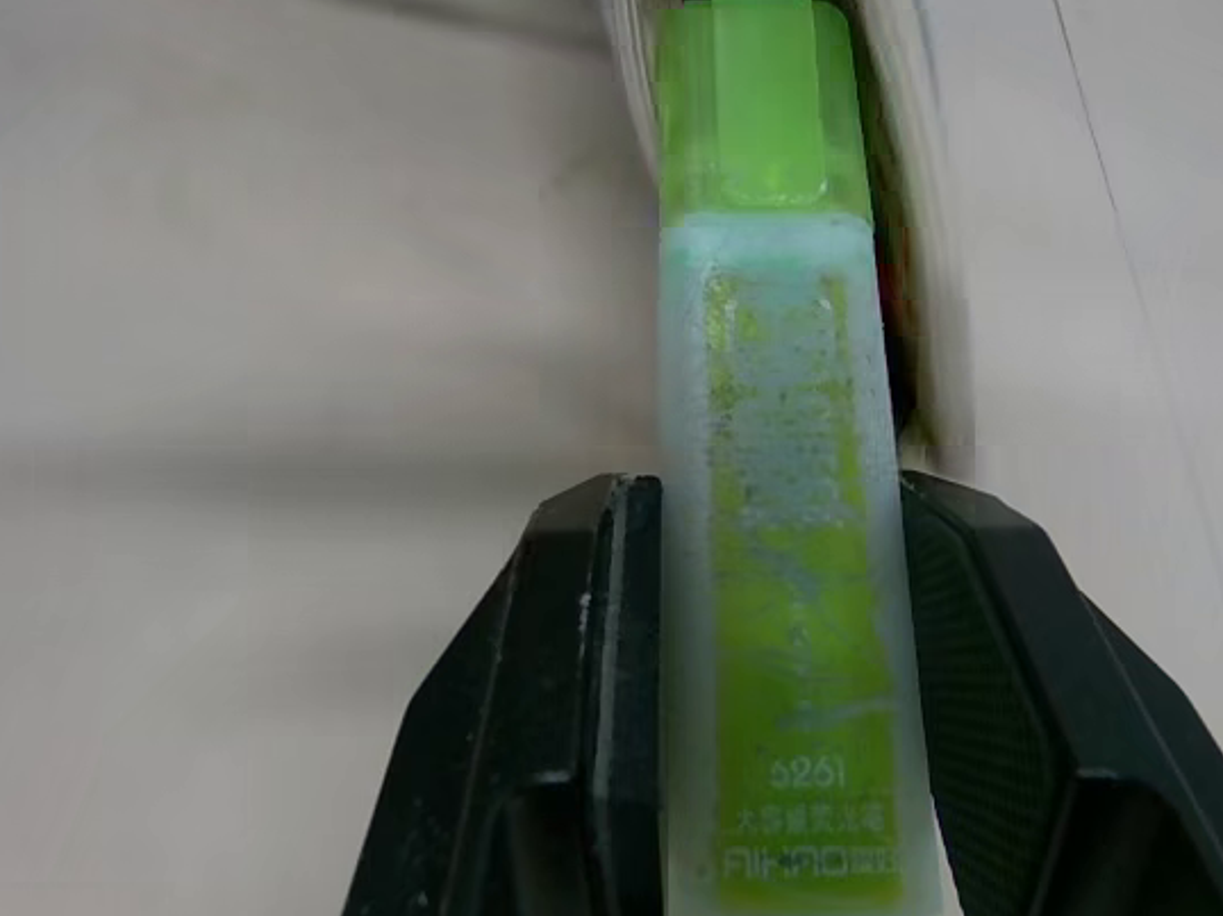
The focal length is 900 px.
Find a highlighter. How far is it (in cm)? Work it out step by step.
Pixel: (774, 546)
Endpoints: (665, 476), (897, 472)
Span in pixels = sqrt((897 - 665)^2 + (476 - 472)^2) = 232 px
Actual span ≈ 2.3 cm
Depth = focal length * actual span / span in pixels = 900 * 2.3 / 232 = 8.9 cm
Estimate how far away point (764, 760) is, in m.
0.078
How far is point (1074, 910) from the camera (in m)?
0.061
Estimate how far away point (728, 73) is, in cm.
10.2
